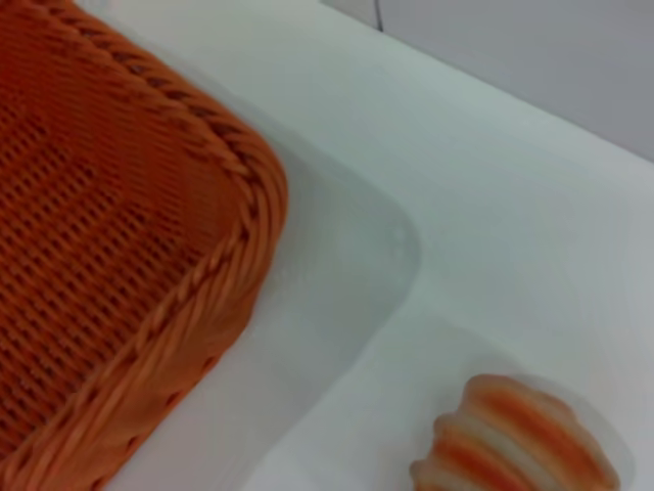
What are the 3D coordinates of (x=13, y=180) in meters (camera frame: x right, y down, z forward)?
(-0.163, -0.034, 0.319)

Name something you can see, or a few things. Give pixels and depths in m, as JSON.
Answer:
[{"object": "basket", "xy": [123, 235], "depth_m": 0.298}, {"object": "bread", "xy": [520, 439], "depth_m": 0.200}]

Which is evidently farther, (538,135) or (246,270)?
(538,135)

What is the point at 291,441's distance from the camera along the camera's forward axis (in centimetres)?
24.4

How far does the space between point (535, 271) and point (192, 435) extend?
15.5 centimetres

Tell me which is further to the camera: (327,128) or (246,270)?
(327,128)

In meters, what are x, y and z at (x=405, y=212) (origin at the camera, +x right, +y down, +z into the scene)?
(0.032, -0.016, 0.279)

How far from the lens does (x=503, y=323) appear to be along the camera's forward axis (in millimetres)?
248

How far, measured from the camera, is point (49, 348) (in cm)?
27.6

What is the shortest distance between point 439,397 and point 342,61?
18.1cm

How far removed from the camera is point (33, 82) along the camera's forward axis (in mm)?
305

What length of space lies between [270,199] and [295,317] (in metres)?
0.090

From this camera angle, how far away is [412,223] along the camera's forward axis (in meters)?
0.275

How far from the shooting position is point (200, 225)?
26.5 centimetres

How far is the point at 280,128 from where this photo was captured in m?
0.315

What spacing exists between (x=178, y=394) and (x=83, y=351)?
0.173ft

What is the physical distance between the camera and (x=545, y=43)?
10.31 inches

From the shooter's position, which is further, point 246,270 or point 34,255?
point 34,255
